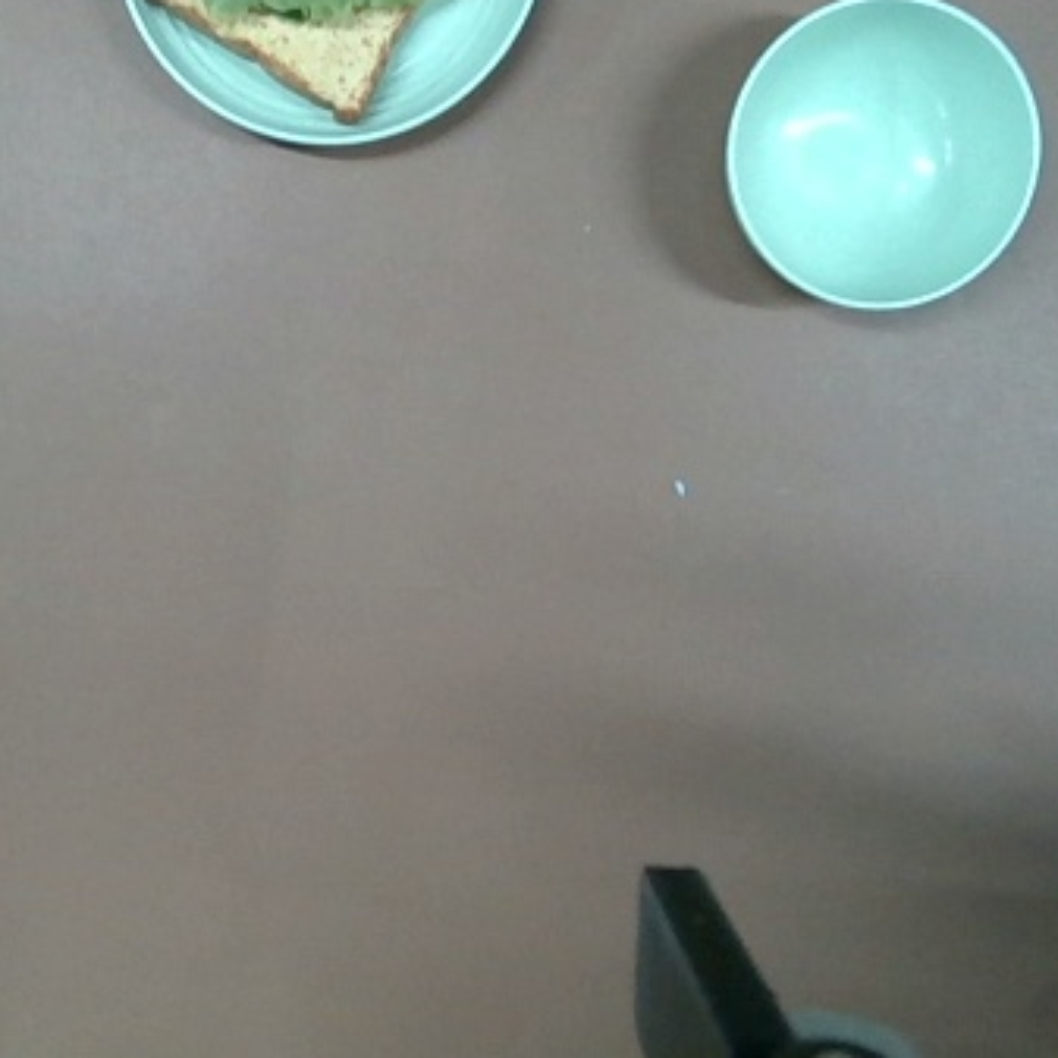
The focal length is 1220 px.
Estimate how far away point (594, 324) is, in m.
0.59
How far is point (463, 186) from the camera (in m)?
0.58
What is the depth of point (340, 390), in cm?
59.7
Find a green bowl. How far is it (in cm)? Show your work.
Pixel: (883, 145)
Opposite edges: (729, 152), (1040, 152)
Apparent size = 1040 − 729 = 311 px
Real size ≈ 13.2 cm
Depth = focal length × real size ÷ apparent size = 1220 × 13.2 ÷ 311 = 51.8 cm
